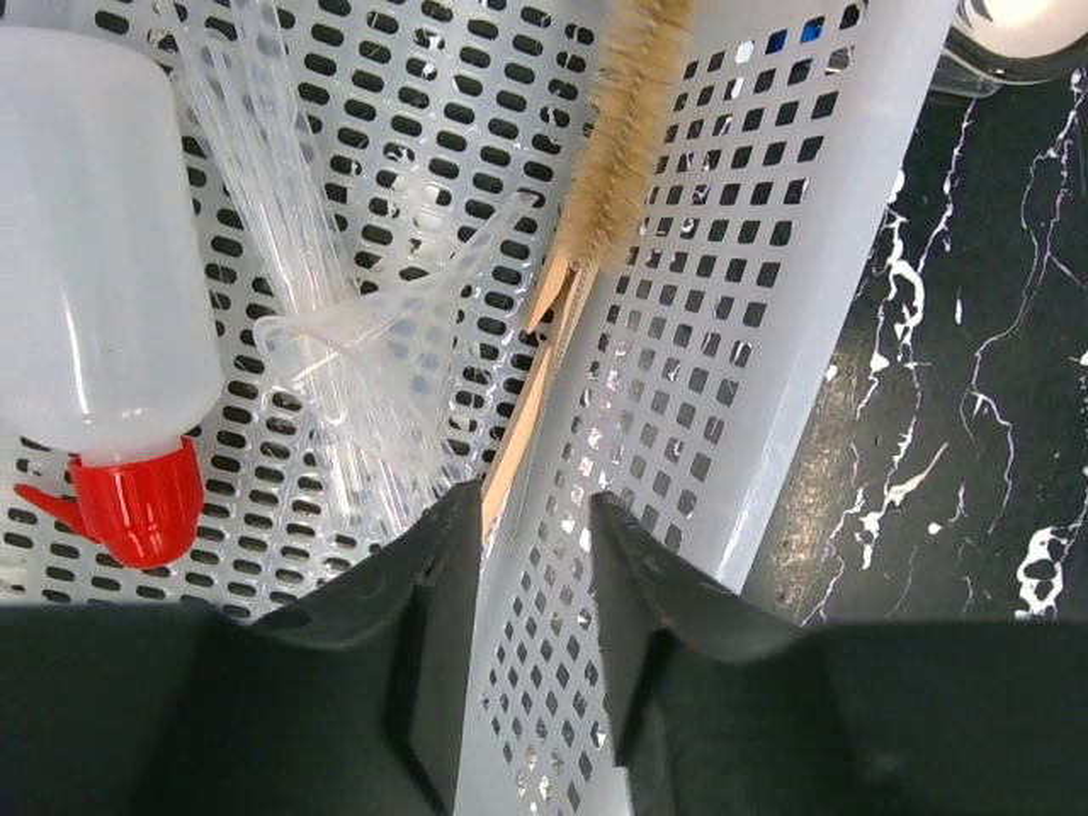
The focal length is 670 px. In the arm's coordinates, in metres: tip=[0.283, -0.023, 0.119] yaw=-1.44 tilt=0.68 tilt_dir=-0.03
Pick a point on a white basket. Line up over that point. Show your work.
White basket: at (689, 381)
Where the gripper would land: (503, 411)
Offset right in the image: about 0.046 m
Offset up in the image: about 0.021 m
Image right, in the arm's axes = (cos(yaw), sin(yaw)) = (cos(-1.44), sin(-1.44)) = (0.130, -0.991)
Image up, in the arm's axes = (-sin(yaw), cos(yaw)) = (0.991, 0.130)
Move = offset right * image right + offset up * image up = 0.046 * (0.130, -0.991) + 0.021 * (0.991, 0.130) = (0.027, -0.043) m
Target = tip + move = (0.283, -0.023) + (0.027, -0.043) = (0.310, -0.066) m
Length of the move = sqrt(0.027^2 + (-0.043)^2) = 0.051 m
Lined up already (within 0.02 m)? 0.051 >= 0.02, so no
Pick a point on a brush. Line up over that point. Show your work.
Brush: at (648, 33)
Where the gripper would land: (503, 411)
Offset right in the image: about 0.046 m
Offset up in the image: about 0.131 m
Image right, in the arm's axes = (cos(yaw), sin(yaw)) = (cos(-1.44), sin(-1.44)) = (0.130, -0.991)
Image up, in the arm's axes = (-sin(yaw), cos(yaw)) = (0.991, 0.130)
Move = offset right * image right + offset up * image up = 0.046 * (0.130, -0.991) + 0.131 * (0.991, 0.130) = (0.136, -0.029) m
Target = tip + move = (0.283, -0.023) + (0.136, -0.029) = (0.419, -0.052) m
Length of the move = sqrt(0.136^2 + (-0.029)^2) = 0.139 m
Lined up already (within 0.02 m)? 0.139 >= 0.02, so no
